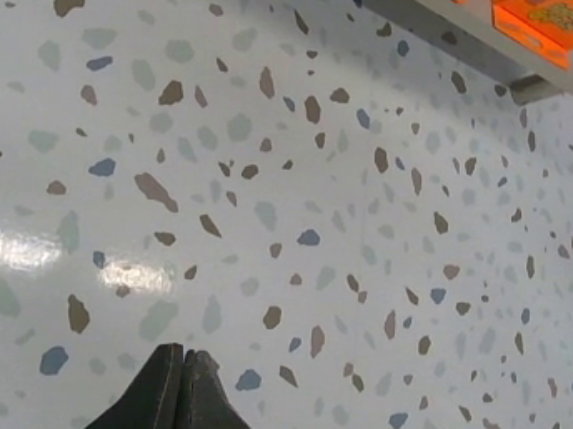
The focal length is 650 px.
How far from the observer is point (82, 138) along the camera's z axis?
33.2cm

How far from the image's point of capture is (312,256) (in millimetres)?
425

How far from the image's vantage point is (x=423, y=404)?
1.557 ft

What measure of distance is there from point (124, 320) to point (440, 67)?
1.147ft

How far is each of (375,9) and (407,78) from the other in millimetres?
58

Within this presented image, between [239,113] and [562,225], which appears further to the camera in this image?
[562,225]

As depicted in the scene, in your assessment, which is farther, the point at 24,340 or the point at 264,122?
the point at 264,122

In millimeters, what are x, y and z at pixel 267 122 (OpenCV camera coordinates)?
(-13, -58, 418)

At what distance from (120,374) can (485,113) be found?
0.401 metres

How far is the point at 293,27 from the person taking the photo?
447 millimetres

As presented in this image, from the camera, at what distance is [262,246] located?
399 mm

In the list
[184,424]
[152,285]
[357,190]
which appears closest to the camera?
[184,424]

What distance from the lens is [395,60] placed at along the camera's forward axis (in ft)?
1.685

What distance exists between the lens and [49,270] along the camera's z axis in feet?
1.014

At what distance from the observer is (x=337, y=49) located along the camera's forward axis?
47.2 cm

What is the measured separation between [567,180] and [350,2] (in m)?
0.307

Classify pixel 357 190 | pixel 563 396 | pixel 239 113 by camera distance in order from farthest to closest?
pixel 563 396, pixel 357 190, pixel 239 113

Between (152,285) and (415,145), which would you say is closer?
(152,285)

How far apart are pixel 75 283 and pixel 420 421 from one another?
0.277 meters

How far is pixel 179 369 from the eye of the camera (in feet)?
0.408

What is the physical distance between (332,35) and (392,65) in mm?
63

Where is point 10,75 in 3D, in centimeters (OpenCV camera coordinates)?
(-13.6, -6.9, 31.2)

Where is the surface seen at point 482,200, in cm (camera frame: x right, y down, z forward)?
(16.1, -1.1, 56.1)
